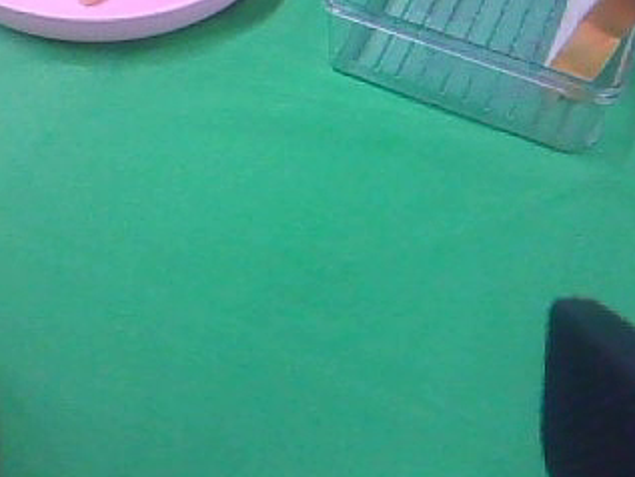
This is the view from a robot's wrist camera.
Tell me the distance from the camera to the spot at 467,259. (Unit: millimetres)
The depth of the spot at 467,259 is 411 mm.

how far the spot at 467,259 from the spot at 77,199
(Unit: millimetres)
A string stretched from the spot at 467,259 to the spot at 77,199 would measure 161 mm.

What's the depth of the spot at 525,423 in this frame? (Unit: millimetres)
Looking through the camera, the spot at 525,423 is about 376 mm away.

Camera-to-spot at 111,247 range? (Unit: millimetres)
The distance from the camera to the spot at 111,247 is 399 mm.

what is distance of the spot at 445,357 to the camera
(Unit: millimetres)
Along the camera's viewing axis, the spot at 445,357 is 387 mm out.

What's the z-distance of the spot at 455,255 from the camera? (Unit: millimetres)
Seen from the camera, the spot at 455,255 lies at a depth of 412 mm.

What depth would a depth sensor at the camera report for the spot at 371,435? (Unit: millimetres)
The estimated depth of the spot at 371,435 from the camera is 368 mm.

